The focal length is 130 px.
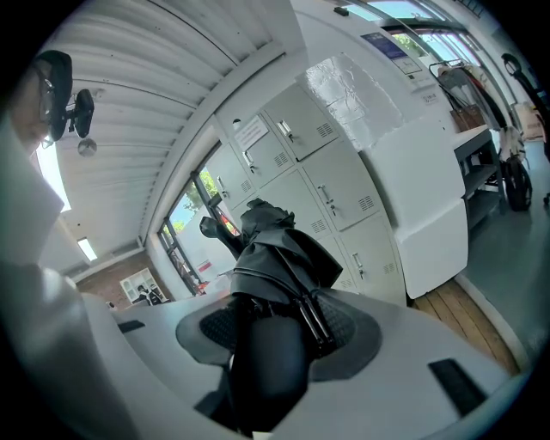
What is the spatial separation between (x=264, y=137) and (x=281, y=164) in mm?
218

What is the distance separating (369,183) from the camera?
601 millimetres

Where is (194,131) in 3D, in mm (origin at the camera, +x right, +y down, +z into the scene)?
(-1128, -1268, 1422)

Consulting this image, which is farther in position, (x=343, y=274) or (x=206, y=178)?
(x=206, y=178)

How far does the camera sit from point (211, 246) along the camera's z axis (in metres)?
2.360

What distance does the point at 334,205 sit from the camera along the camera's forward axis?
70.3cm

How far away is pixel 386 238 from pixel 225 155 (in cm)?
122.7

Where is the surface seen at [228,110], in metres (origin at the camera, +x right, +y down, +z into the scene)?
(-0.588, -1.401, 1.267)

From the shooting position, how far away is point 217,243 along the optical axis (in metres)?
2.269

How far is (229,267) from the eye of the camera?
2.318m

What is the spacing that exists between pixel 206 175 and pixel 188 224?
1.215m

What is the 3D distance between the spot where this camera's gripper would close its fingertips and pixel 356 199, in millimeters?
736

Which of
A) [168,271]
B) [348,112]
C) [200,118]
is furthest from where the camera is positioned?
[168,271]

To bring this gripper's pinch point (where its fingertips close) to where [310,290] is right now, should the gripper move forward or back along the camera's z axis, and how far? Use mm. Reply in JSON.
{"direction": "back", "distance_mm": 18}

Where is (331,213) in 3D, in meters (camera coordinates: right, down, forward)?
(0.329, -0.051, 0.721)

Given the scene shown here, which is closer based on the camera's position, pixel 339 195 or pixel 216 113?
pixel 339 195

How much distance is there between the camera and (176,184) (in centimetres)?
202.5

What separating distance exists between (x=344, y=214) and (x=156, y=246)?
4702 millimetres

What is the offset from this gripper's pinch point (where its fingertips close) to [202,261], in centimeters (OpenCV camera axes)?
(-106.6, 52.9, 161.3)

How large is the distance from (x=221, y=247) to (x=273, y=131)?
2.112m

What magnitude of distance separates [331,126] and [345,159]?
0.205 metres

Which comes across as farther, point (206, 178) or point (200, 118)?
point (206, 178)

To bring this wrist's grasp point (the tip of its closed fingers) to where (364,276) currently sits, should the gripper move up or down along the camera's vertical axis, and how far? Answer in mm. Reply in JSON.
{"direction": "down", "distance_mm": 311}

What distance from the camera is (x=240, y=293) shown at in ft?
0.274

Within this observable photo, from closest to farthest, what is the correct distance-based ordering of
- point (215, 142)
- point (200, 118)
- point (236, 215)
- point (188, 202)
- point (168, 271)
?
point (236, 215), point (200, 118), point (215, 142), point (188, 202), point (168, 271)

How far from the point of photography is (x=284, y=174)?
764 millimetres

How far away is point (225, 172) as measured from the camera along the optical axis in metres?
0.914
